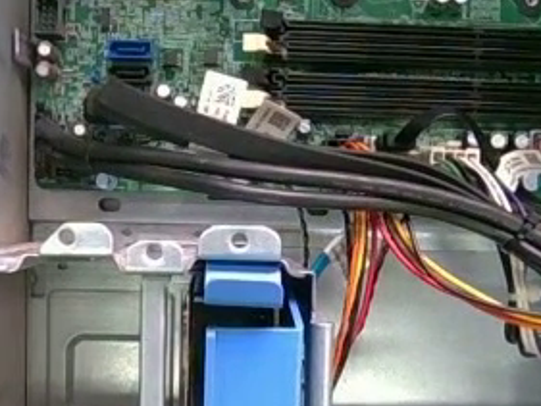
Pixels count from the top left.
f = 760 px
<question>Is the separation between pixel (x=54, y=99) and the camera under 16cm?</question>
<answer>no</answer>
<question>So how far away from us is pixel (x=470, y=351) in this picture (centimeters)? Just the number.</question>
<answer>32.2</answer>
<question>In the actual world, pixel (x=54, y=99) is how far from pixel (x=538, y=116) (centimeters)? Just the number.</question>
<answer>18.7</answer>
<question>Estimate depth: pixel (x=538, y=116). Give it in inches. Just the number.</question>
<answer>11.9</answer>
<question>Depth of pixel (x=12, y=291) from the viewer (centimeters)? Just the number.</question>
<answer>28.5</answer>
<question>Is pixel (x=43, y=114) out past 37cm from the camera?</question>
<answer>no</answer>
